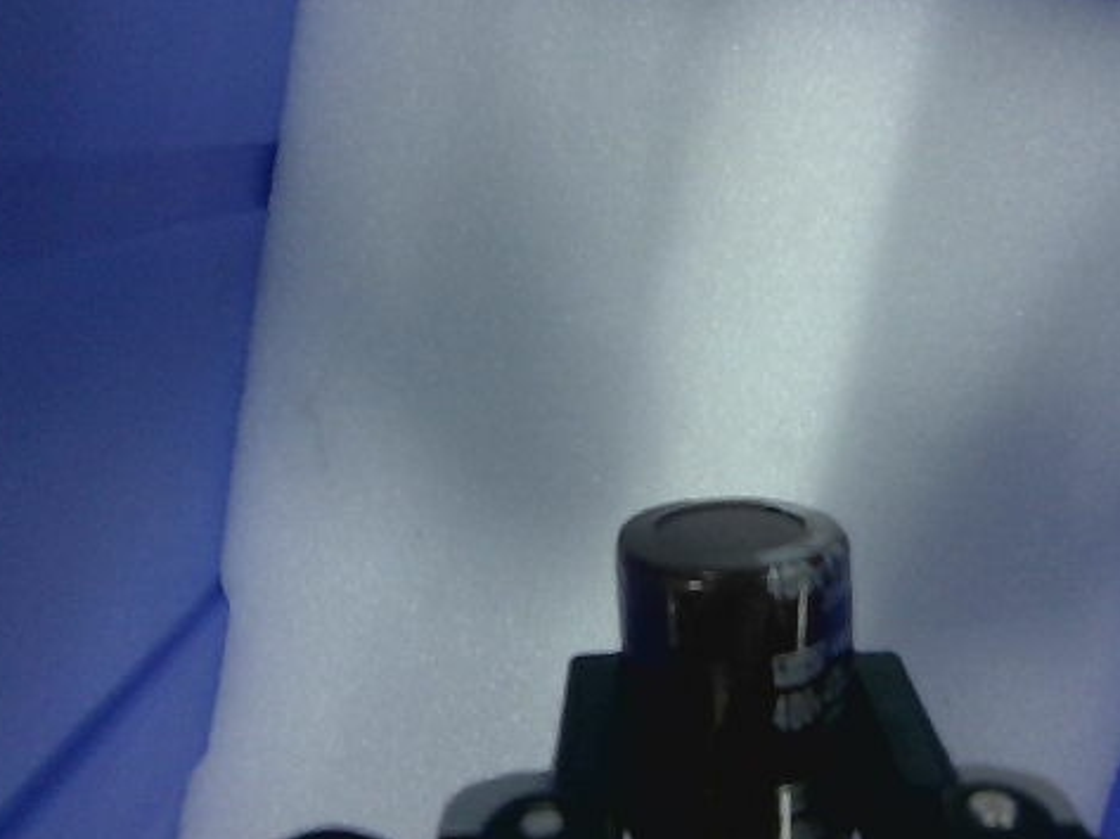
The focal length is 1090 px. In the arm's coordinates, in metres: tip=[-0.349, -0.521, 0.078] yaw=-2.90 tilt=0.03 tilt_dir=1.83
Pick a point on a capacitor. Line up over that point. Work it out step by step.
Capacitor: pixel (737, 657)
Going straight down, the gripper lands at: (734, 719)
Gap right in the image ≈ -0.001 m
Gap up in the image ≈ 0.022 m
Image right, in the arm's axes = (cos(yaw), sin(yaw)) = (cos(-2.90), sin(-2.90)) = (-0.971, -0.239)
Image up, in the arm's axes = (-sin(yaw), cos(yaw)) = (0.239, -0.971)
Move = gap right × image right + gap up × image up = -0.001 × (-0.971, -0.239) + 0.022 × (0.239, -0.971) = (0.006, -0.021) m
New position = tip + move = (-0.349, -0.521) + (0.006, -0.021) = (-0.343, -0.542) m
Length of the move = √(0.006² + (-0.021)²) = 0.022 m
Lined up already (within 0.02 m)? 0.022 ≥ 0.02, so no
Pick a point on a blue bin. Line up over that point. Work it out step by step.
Blue bin: pixel (79, 221)
Going straight down, the gripper lands at: (734, 719)
Gap right in the image ≈ -0.090 m
Gap up in the image ≈ 0.075 m
Image right, in the arm's axes = (cos(yaw), sin(yaw)) = (cos(-2.90), sin(-2.90)) = (-0.971, -0.239)
Image up, in the arm's axes = (-sin(yaw), cos(yaw)) = (0.239, -0.971)
Move = gap right × image right + gap up × image up = -0.090 × (-0.971, -0.239) + 0.075 × (0.239, -0.971) = (0.105, -0.051) m
New position = tip + move = (-0.349, -0.521) + (0.105, -0.051) = (-0.244, -0.572) m
Length of the move = √(0.105² + (-0.051)²) = 0.117 m
Lined up already (within 0.02 m)? 0.117 ≥ 0.02, so no
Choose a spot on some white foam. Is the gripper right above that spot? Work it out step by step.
White foam: pixel (671, 176)
Going straight down, the gripper lands at: (734, 719)
Gap right in the image ≈ -0.006 m
Gap up in the image ≈ 0.079 m
Image right, in the arm's axes = (cos(yaw), sin(yaw)) = (cos(-2.90), sin(-2.90)) = (-0.971, -0.239)
Image up, in the arm's axes = (-sin(yaw), cos(yaw)) = (0.239, -0.971)
Move = gap right × image right + gap up × image up = -0.006 × (-0.971, -0.239) + 0.079 × (0.239, -0.971) = (0.025, -0.075) m
New position = tip + move = (-0.349, -0.521) + (0.025, -0.075) = (-0.324, -0.596) m
Length of the move = √(0.025² + (-0.075)²) = 0.079 m
Lined up (within 0.02 m)? 0.079 ≥ 0.02, so no
